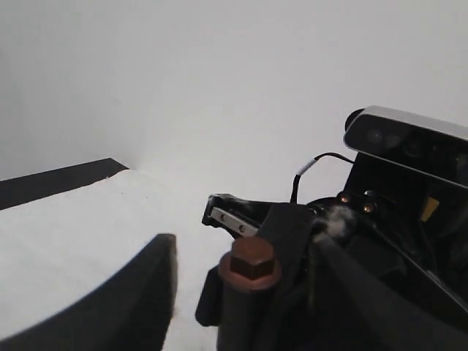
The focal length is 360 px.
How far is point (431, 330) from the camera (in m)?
0.067
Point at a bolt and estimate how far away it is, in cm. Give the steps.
Location: (252, 254)
Edges: (231, 258), (274, 258)
Apparent size = 274 - 231 = 43 px
True size ≈ 1.5 cm
Depth = focal length · true size / apparent size = 360 · 1.5 / 43 = 12.6 cm
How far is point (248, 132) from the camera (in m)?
0.745
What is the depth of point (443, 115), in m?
0.599
